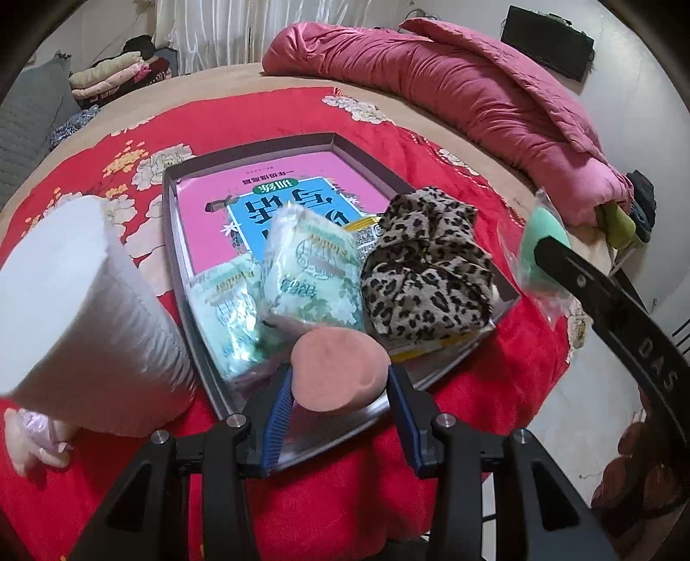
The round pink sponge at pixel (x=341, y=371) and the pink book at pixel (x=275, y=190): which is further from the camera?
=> The pink book.
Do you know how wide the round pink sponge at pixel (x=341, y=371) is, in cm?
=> 4.2 centimeters.
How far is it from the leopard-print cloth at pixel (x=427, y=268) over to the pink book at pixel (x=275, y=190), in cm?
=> 19.7 centimeters.
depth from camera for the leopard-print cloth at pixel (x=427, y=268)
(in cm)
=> 13.2 centimeters.
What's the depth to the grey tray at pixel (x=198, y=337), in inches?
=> 5.4 inches.
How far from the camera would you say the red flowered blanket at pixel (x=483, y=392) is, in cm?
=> 16.2 centimeters.
